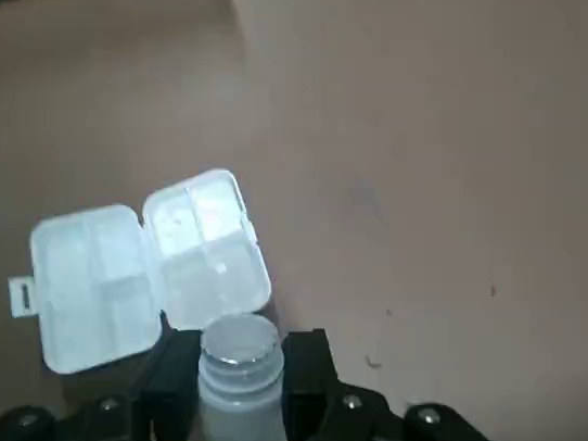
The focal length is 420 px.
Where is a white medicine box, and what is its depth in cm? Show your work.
Position in the image: (110, 273)
Opposite edges: (12, 311), (255, 235)
Apparent size = √((255 − 12)² + (311 − 235)²) = 255 px
True size ≈ 16.3 cm
Distance = focal length × true size / apparent size = 420 × 16.3 / 255 = 26.8 cm
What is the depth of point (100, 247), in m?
0.30
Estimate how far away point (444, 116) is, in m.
0.36
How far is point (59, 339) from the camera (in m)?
0.28
